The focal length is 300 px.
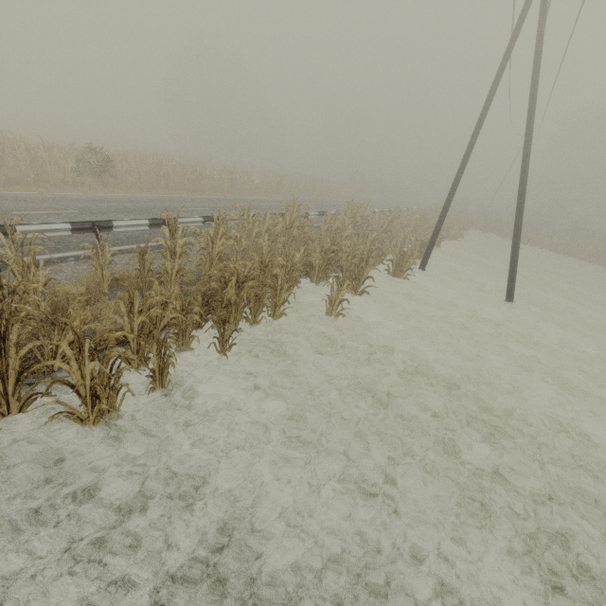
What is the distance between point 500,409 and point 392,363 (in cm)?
239

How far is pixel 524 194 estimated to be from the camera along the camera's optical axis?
1134 centimetres

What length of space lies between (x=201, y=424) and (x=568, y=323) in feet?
49.6

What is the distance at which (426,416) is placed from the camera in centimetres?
587

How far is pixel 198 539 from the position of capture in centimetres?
333

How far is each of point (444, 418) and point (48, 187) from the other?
1811 cm

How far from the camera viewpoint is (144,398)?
4852 millimetres

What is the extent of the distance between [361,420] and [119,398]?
401cm

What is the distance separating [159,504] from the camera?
3.55 metres

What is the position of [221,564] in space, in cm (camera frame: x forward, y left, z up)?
(317, 86, -274)

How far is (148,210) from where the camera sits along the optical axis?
12.6m

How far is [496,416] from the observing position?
248 inches

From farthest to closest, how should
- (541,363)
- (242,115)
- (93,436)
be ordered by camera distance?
(242,115)
(541,363)
(93,436)

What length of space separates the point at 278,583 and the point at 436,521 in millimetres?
2233

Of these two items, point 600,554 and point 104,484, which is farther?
point 600,554

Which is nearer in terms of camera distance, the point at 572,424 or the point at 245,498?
the point at 245,498

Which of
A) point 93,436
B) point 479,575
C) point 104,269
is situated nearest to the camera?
point 479,575

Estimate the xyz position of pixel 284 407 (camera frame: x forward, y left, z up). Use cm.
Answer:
(530, 32, -183)

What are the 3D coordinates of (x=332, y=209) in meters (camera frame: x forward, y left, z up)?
(24.12, -2.37, 7.43)

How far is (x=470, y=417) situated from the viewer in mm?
6105

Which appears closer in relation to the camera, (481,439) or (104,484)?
(104,484)
